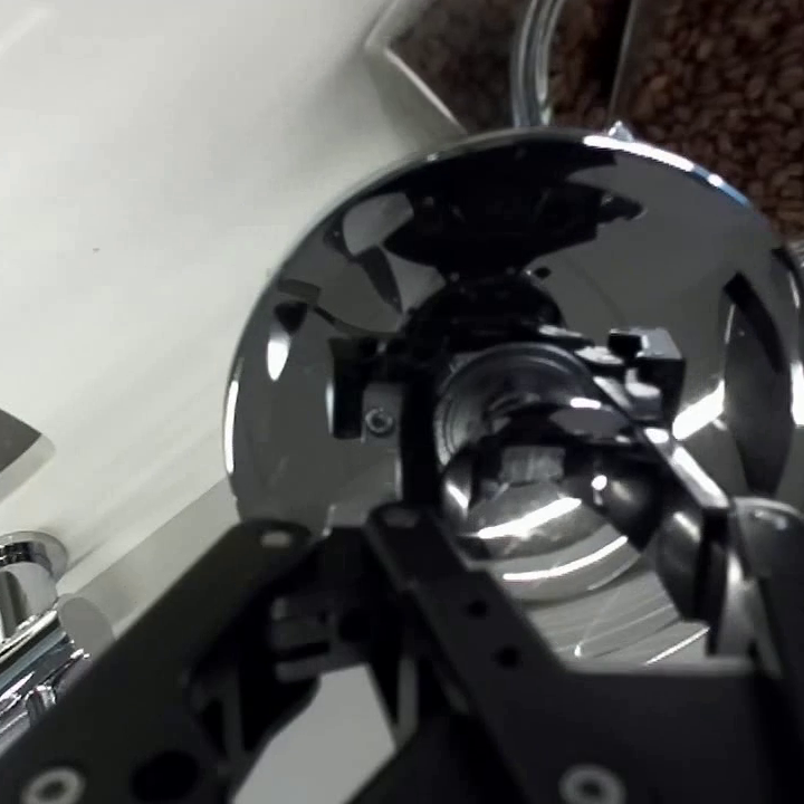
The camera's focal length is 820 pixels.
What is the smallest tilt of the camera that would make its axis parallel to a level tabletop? 37 deg
